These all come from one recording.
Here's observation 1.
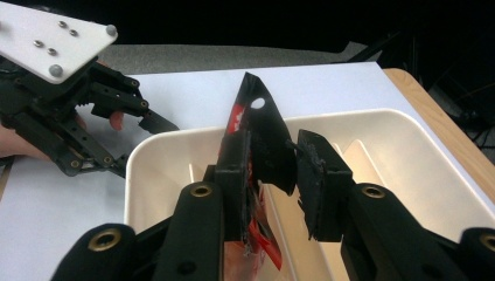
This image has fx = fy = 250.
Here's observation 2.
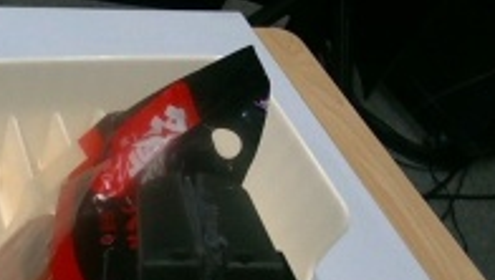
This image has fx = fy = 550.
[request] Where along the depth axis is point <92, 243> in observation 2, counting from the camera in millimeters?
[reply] approx. 107 mm
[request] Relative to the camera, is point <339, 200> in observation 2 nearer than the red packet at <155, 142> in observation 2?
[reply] no
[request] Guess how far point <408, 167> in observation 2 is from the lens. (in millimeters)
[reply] approx. 1580 mm
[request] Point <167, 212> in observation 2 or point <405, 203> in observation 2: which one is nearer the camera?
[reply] point <167, 212> in observation 2
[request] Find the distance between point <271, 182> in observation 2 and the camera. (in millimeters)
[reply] approx. 319 mm
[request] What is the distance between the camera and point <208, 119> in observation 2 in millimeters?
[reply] approx. 125 mm
